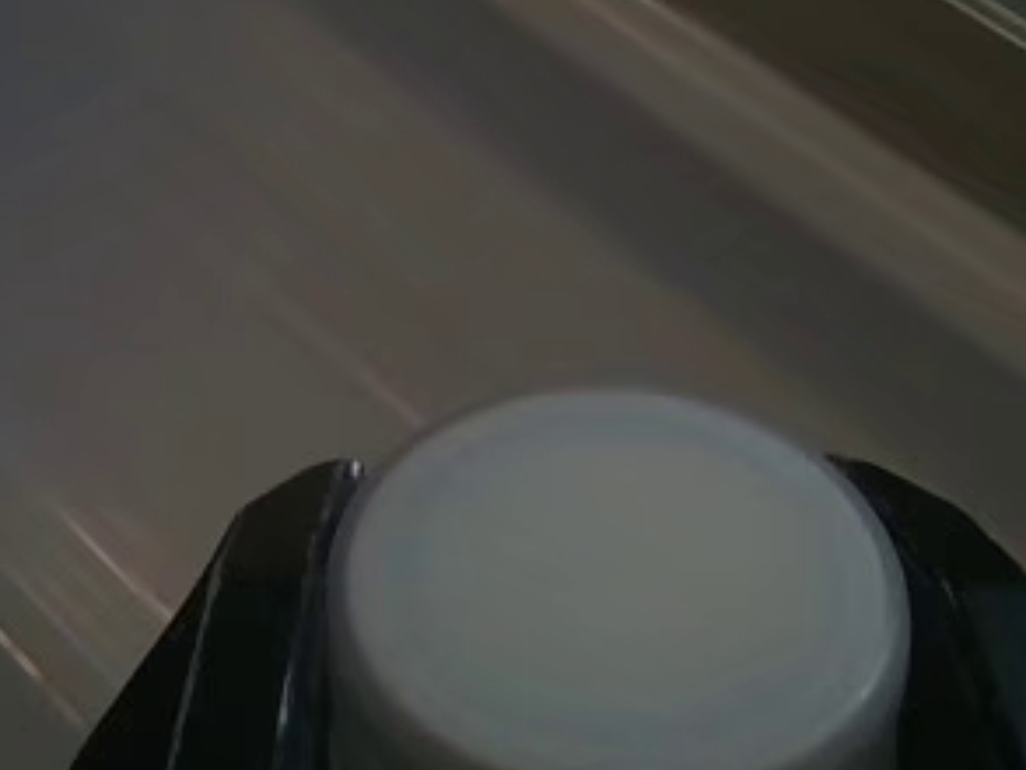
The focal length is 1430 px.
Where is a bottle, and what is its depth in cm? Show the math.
Location: (621, 610)
Edges: (333, 728), (890, 733)
Size in the image = sqrt((890 - 333)^2 + (733 - 728)^2) = 557 px
True size: about 3.1 cm
Depth = focal length * true size / size in the image = 1430 * 3.1 / 557 = 8.0 cm
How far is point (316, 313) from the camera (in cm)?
24.1
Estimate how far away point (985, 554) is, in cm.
8.7
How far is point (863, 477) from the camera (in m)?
0.097
